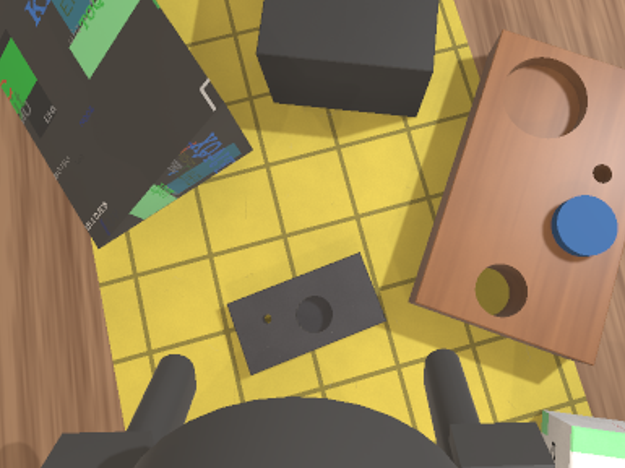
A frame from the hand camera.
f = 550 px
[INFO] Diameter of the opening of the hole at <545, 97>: 0.04 m
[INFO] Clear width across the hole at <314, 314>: 0.02 m
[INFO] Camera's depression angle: 82 degrees
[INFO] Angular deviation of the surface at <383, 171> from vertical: 90 degrees
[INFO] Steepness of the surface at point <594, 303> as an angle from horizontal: 0 degrees
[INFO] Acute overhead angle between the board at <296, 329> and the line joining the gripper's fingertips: 20 degrees
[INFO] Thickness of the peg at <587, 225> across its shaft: 0.03 m
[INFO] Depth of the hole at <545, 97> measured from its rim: 0.01 m
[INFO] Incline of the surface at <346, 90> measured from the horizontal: 90 degrees
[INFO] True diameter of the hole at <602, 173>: 0.01 m
